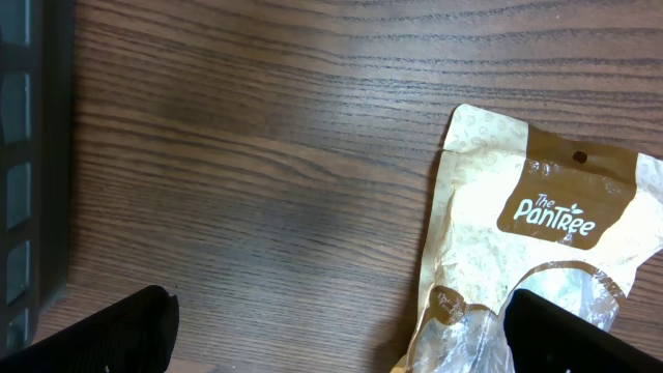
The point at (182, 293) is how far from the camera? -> About 214 millimetres from the camera.
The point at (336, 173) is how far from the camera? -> About 195 millimetres from the camera.
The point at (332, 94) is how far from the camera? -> About 182 millimetres from the camera.
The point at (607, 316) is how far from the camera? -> About 208 millimetres from the camera.
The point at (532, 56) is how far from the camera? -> About 181 millimetres from the camera.
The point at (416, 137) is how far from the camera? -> About 191 millimetres from the camera.
